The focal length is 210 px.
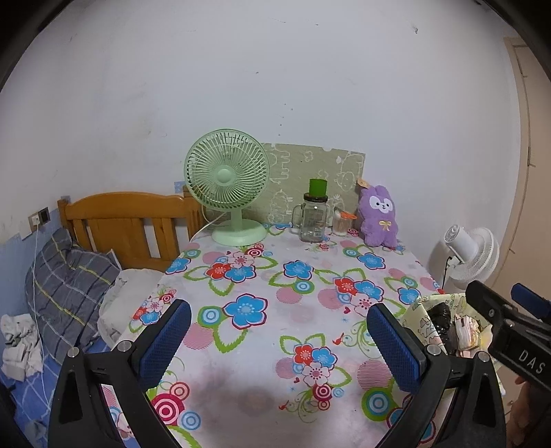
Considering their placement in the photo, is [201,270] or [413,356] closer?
[413,356]

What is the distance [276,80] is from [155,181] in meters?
0.57

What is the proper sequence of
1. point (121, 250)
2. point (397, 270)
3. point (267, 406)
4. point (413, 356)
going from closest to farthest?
point (413, 356) < point (267, 406) < point (397, 270) < point (121, 250)

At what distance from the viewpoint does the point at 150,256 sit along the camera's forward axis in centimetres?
82.6

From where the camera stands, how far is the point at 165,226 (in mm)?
743

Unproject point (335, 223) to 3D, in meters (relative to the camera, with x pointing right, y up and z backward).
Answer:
(0.194, 0.057, -0.694)

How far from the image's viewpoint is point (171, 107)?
0.57 metres

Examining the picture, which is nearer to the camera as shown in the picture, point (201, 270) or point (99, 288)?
point (201, 270)

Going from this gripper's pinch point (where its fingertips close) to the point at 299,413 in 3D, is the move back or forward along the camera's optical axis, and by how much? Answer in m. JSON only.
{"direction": "forward", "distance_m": 0.073}

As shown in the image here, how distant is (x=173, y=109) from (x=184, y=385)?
2.609 feet

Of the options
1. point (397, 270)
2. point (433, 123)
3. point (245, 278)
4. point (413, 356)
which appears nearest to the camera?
point (413, 356)

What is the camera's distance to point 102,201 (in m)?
0.69

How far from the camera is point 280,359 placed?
28.4cm

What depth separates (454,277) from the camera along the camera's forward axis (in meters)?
0.64

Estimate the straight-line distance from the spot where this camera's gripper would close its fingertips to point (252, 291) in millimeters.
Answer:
309

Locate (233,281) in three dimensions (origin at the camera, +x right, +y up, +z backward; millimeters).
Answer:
(-98, -89, -456)

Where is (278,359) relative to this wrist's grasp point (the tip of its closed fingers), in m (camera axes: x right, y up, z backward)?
(0.002, -0.143, -0.155)

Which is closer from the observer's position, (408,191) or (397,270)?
(397,270)

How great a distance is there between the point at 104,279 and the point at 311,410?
871mm

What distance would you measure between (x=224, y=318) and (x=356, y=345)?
0.767 ft

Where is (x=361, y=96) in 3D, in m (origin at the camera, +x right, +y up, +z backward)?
(0.284, 0.491, -0.556)

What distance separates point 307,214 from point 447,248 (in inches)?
30.42

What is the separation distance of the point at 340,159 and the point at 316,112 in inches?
7.14

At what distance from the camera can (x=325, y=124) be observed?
61.1 cm

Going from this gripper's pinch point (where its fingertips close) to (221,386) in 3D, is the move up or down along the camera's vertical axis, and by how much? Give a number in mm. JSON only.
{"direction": "down", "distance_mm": 165}

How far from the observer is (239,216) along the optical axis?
633 millimetres

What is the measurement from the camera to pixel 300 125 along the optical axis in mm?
617
